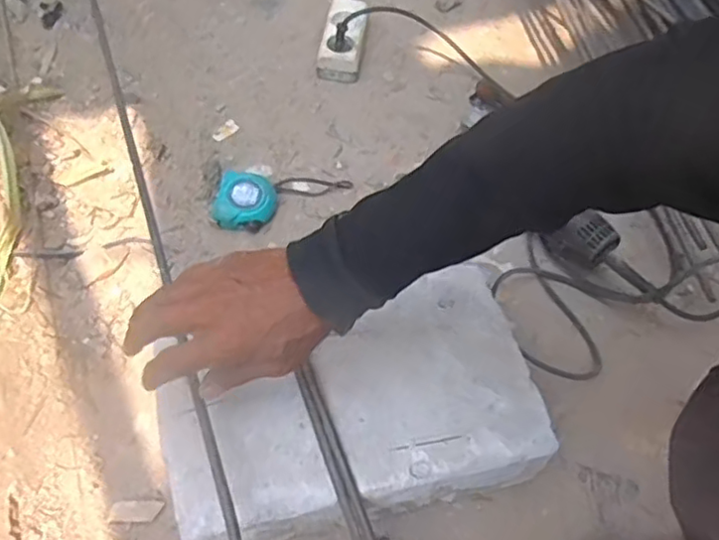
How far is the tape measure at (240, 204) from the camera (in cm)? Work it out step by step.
Edges: (211, 203), (278, 203)
Real size ≈ 8.0 cm
Size in pixels = 278 − 211 = 67 px
Focal length ≈ 640 px
Depth = focal length × real size ÷ size in pixels = 640 × 8.0 ÷ 67 = 76.4 cm
